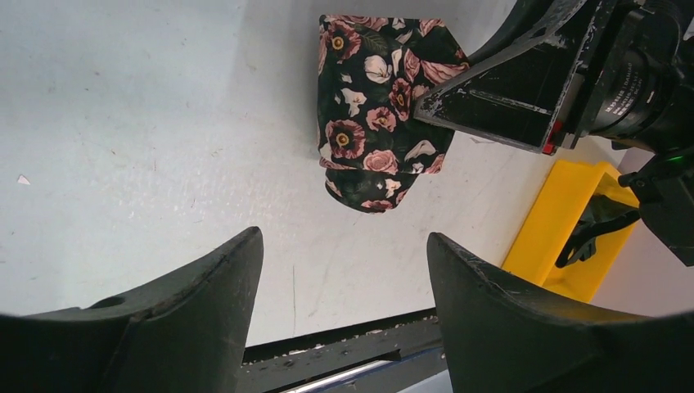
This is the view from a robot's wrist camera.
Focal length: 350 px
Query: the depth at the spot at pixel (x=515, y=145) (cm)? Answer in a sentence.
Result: The spot at pixel (x=515, y=145) has a depth from the camera of 21.0 centimeters.
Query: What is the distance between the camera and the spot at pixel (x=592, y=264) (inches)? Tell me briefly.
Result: The spot at pixel (x=592, y=264) sits 28.1 inches from the camera.
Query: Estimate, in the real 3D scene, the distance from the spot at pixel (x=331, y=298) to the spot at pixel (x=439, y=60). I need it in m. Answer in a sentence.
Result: A string stretched from the spot at pixel (x=331, y=298) to the spot at pixel (x=439, y=60) would measure 0.214 meters.
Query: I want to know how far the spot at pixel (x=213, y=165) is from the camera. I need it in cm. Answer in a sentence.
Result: The spot at pixel (x=213, y=165) appears at a camera distance of 20.2 centimeters.
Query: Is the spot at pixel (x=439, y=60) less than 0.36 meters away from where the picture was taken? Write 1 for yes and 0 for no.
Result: 1
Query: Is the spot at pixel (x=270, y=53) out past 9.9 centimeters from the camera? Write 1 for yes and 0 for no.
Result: 1
